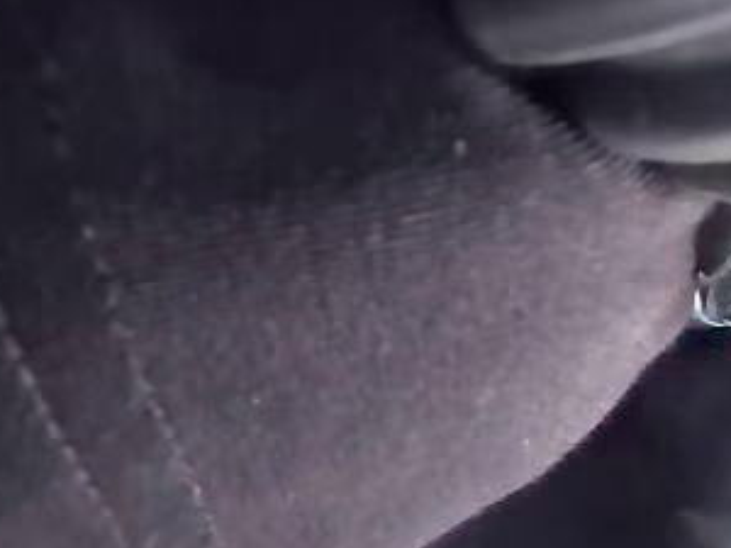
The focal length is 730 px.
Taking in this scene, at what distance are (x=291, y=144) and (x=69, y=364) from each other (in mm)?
26

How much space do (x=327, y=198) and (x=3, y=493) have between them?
0.123ft

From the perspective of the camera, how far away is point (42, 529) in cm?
6.5

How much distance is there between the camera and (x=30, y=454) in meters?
0.06

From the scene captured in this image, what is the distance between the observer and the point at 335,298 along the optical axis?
0.214 ft

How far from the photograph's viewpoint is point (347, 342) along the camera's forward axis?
67 millimetres

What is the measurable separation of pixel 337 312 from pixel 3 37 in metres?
0.04

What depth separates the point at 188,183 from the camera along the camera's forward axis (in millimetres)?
61

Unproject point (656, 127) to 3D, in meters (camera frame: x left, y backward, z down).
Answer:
(-0.028, -0.071, -0.014)

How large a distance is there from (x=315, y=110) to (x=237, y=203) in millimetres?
10

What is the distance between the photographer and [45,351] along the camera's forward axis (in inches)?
2.44

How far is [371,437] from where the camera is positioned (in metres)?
0.07

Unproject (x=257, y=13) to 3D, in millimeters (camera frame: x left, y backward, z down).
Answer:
(9, -63, -22)

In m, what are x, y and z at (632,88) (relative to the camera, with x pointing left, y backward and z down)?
(-0.025, -0.069, -0.018)

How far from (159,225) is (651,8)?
4.6cm

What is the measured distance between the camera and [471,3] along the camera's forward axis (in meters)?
0.07

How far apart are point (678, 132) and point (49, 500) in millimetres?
67

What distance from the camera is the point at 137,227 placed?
0.200ft
